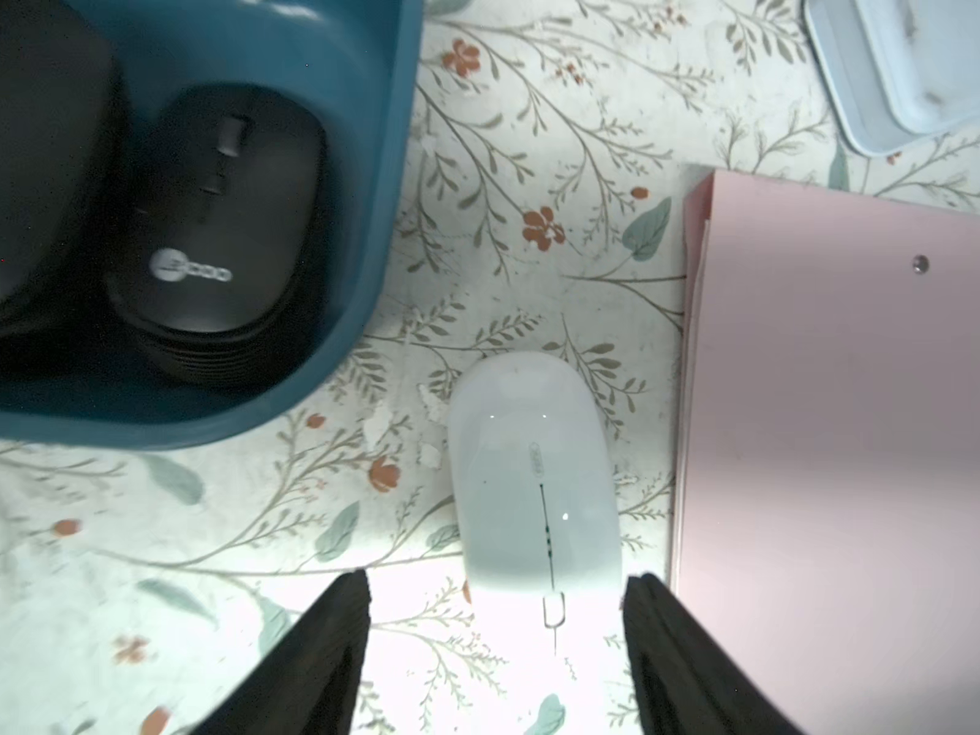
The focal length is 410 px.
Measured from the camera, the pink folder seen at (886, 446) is 19 centimetres away.
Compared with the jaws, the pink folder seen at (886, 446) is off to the right.
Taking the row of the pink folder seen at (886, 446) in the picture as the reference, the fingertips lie below it.
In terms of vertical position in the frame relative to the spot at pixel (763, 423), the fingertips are further down.
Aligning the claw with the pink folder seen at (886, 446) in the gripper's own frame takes 18 centimetres right and 3 centimetres down.
